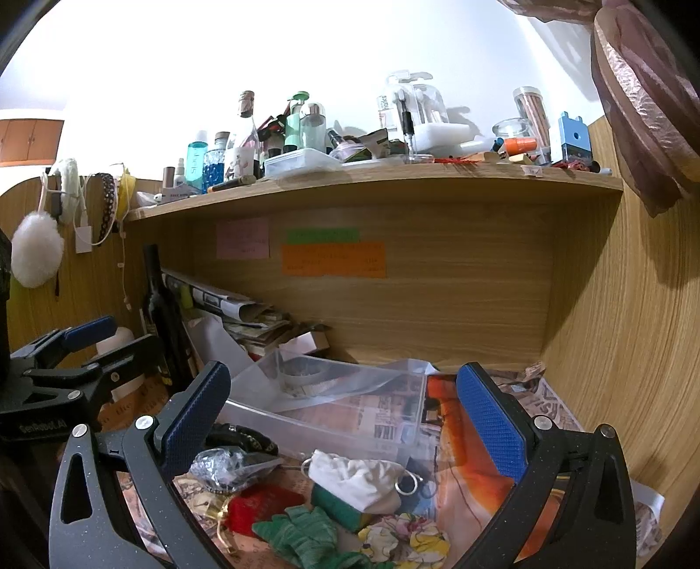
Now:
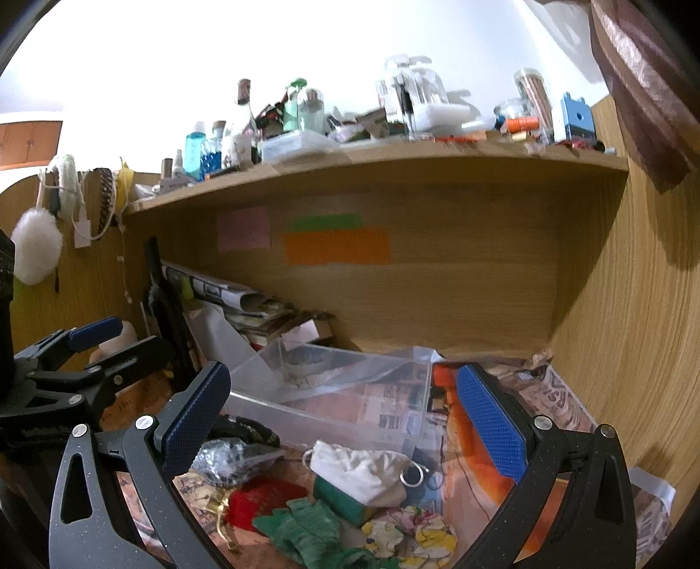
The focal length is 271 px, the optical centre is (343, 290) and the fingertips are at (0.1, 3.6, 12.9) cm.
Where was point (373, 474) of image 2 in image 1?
[369, 482]
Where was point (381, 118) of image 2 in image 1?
[383, 138]
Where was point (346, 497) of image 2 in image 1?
[342, 504]
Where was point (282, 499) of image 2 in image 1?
[281, 505]
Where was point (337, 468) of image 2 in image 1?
[335, 477]
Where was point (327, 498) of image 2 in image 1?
[324, 505]
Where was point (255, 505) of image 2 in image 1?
[254, 511]
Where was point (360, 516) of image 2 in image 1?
[356, 522]
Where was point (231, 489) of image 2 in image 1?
[230, 495]
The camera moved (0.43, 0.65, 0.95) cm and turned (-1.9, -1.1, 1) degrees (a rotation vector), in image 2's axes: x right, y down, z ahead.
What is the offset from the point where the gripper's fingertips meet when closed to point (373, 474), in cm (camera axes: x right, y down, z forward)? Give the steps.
Match in image 1: (369, 482)
Lens distortion: too large to triangulate
Estimated depth ≈ 20.3 cm
Right of the camera ≈ 2.7 cm
Down from the camera ≈ 16.7 cm
From the fingertips = (right, down, depth) − fingertips = (2.7, 16.7, 20.3) − (0.1, 3.6, 12.9) = (2.6, 13.1, 7.4) cm
Between the fingers? no
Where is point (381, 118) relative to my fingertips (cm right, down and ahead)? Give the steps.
Match in image 1: (383, 138)
Lens distortion: too large to triangulate
Estimated depth ≈ 21.0 cm
Right of the camera ≈ 3.4 cm
Down from the camera ≈ -15.7 cm
From the fingertips = (right, down, depth) − fingertips = (3.4, -15.7, 21.0) − (0.1, 3.6, 12.9) = (3.3, -19.3, 8.1) cm
Between the fingers? no
